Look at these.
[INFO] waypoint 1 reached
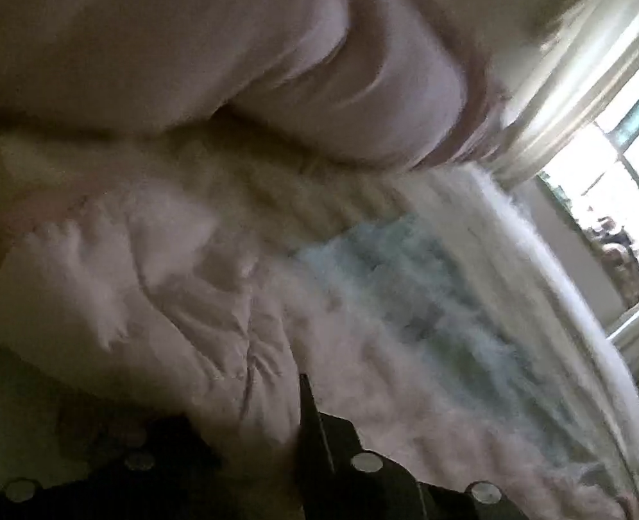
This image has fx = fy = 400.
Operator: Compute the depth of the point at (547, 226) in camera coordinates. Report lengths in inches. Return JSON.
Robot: {"answer_in": 93.9}
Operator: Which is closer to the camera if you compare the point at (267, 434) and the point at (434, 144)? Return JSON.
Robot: {"answer": "point at (267, 434)"}
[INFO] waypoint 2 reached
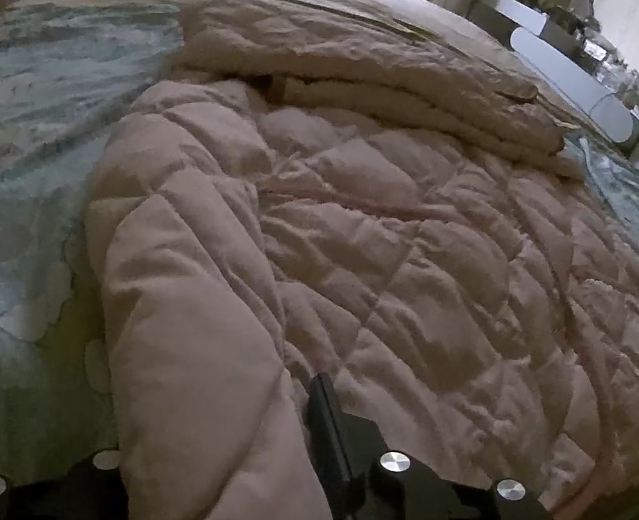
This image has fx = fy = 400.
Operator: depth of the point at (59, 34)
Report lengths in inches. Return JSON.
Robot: {"answer_in": 15.3}
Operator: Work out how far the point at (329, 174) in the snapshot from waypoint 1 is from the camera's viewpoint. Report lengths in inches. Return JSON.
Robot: {"answer_in": 17.3}
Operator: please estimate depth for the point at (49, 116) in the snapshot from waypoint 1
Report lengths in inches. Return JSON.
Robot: {"answer_in": 7.5}
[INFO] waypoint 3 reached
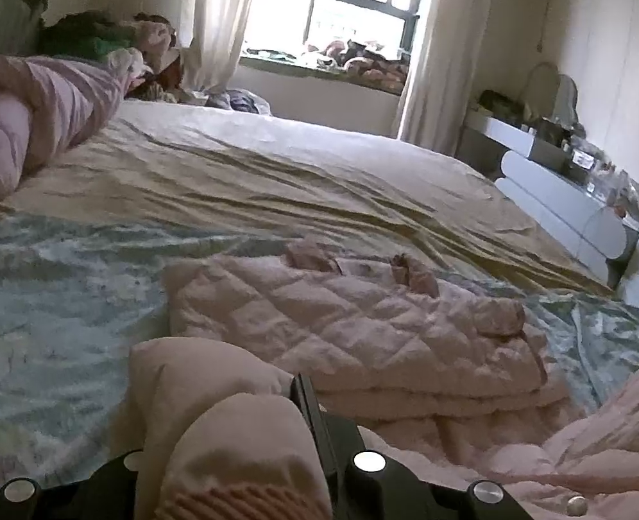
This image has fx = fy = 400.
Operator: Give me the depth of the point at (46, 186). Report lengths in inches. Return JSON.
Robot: {"answer_in": 26.4}
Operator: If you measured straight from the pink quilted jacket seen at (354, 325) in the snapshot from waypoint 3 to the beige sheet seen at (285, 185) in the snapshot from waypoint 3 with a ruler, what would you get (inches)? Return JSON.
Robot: {"answer_in": 22.9}
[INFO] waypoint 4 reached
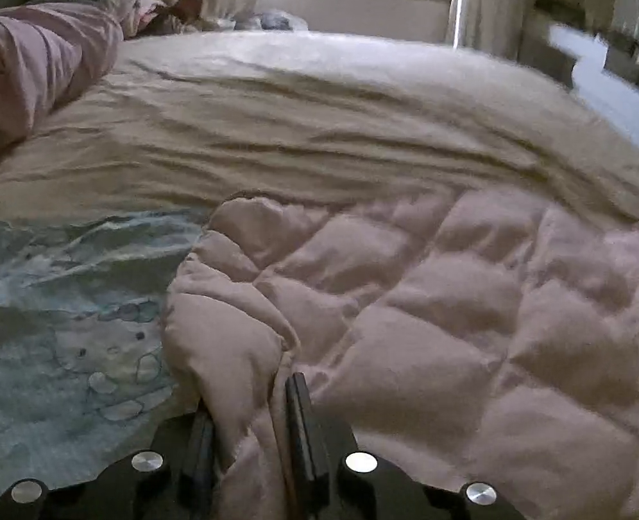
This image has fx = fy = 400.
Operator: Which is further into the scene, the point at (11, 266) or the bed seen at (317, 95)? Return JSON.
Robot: {"answer": "bed seen at (317, 95)"}
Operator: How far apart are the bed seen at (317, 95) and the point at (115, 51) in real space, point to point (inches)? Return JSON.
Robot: {"answer_in": 20.9}
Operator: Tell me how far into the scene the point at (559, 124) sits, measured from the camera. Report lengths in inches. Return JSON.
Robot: {"answer_in": 29.9}
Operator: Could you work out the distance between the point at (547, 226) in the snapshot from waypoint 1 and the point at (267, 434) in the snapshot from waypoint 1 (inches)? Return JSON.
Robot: {"answer_in": 110.7}
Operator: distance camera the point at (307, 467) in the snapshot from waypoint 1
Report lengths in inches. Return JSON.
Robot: {"answer_in": 3.2}
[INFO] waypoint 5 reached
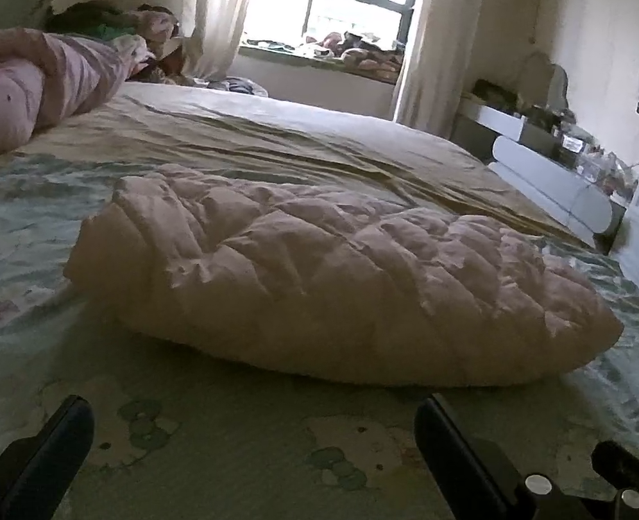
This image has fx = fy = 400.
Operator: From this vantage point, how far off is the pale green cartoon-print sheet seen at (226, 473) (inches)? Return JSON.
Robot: {"answer_in": 8.7}
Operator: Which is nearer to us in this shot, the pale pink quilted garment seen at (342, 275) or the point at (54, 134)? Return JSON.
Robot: {"answer": "pale pink quilted garment seen at (342, 275)"}
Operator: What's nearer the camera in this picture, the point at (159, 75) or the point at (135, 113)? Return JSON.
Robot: {"answer": "point at (135, 113)"}
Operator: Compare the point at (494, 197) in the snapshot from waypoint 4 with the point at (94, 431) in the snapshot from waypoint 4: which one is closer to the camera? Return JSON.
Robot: {"answer": "point at (94, 431) in the snapshot from waypoint 4"}
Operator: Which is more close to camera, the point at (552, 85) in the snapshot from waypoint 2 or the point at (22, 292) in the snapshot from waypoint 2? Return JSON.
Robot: {"answer": "point at (22, 292) in the snapshot from waypoint 2"}
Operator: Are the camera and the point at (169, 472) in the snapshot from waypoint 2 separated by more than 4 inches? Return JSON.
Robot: {"answer": false}
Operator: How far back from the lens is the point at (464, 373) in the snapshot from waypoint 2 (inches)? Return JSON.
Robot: {"answer_in": 6.2}
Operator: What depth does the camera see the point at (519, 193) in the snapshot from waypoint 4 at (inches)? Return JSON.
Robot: {"answer_in": 18.4}
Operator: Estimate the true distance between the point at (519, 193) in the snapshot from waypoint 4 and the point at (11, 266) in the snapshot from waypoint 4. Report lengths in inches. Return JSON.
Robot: {"answer_in": 23.5}
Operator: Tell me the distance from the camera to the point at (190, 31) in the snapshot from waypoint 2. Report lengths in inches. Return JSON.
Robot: {"answer_in": 13.5}
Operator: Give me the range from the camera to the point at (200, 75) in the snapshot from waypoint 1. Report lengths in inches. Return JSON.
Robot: {"answer_in": 8.6}
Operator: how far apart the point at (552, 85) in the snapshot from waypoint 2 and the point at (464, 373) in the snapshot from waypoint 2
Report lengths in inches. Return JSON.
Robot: {"answer_in": 88.7}
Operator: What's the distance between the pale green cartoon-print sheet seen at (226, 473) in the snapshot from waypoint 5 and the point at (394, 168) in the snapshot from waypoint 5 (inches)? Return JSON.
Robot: {"answer_in": 34.8}
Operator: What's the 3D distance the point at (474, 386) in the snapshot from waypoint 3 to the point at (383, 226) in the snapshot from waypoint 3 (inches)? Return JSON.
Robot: {"answer_in": 19.0}
